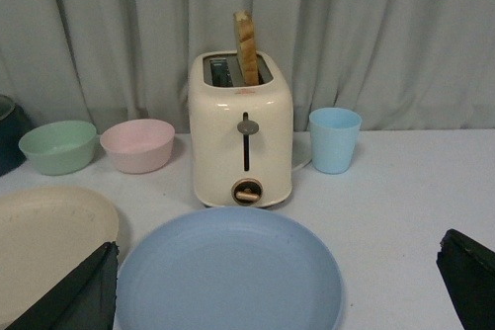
(1) Tell me how to nudge the arm so it's aiming right at the blue plate at (x=227, y=293). Roughly is fine.
Solution: 1 centimeter left; 26 centimeters down
(2) How far ahead along the tool axis is the blue plate at (x=227, y=293) from the TCP? Roughly is fine.
Solution: 20 centimeters
